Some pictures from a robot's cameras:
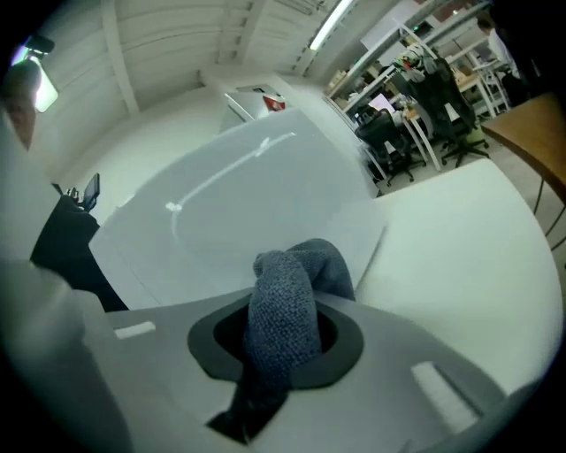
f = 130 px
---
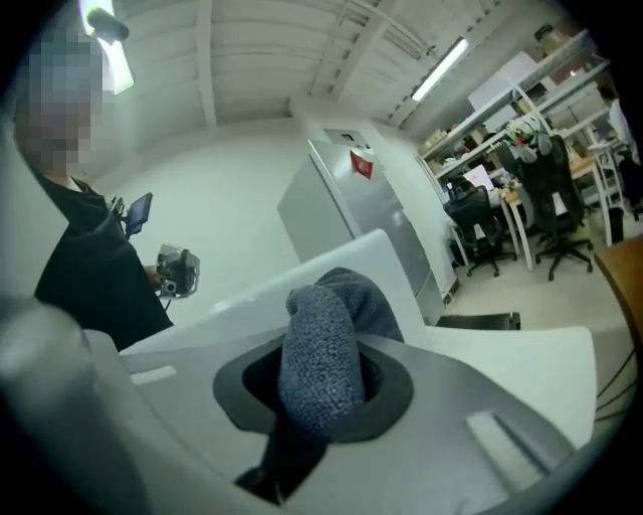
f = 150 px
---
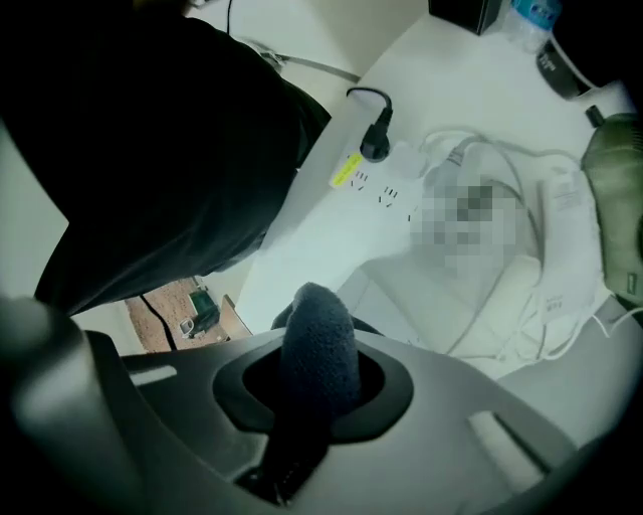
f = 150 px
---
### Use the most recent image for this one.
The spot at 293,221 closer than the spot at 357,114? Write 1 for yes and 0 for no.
0

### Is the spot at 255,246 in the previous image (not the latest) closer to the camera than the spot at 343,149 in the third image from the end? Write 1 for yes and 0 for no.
1

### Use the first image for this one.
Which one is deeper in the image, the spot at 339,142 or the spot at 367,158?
spot at 367,158

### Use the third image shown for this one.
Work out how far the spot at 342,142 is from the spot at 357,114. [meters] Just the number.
0.05

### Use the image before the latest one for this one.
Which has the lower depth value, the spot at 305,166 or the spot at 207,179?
spot at 305,166

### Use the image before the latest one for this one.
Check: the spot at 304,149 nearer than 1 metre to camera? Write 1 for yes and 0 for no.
0

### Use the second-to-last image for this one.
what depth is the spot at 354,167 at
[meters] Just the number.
0.67

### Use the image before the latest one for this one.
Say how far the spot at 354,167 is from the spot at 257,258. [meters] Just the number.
0.86

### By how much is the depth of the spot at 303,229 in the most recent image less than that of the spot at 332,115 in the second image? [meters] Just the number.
1.08

